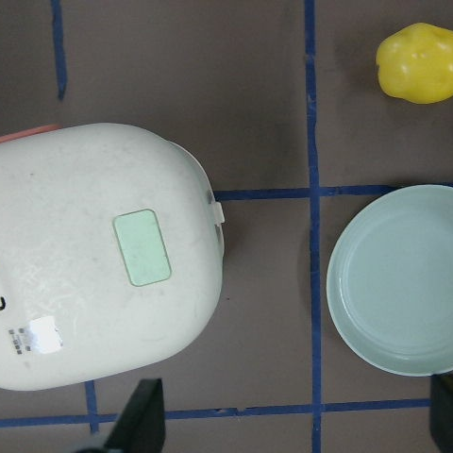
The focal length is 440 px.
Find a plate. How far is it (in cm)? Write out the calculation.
Position in the image: (424, 271)
Edges: (423, 185), (423, 375)
Apparent size = 375 − 185 = 190 px
Physical size ≈ 20.3 cm
Depth = focal length × physical size / apparent size = 440 × 20.3 / 190 = 47.0 cm
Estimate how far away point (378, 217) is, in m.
0.444
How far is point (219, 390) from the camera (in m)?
0.480
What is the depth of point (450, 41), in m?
0.390
